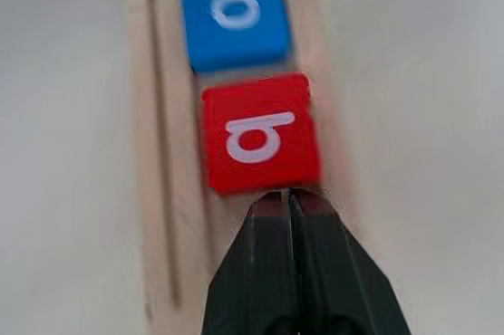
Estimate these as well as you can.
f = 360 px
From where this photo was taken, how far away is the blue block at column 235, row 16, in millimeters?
105 mm
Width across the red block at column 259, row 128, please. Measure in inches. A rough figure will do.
1 in
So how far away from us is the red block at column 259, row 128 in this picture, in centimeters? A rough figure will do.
10 cm
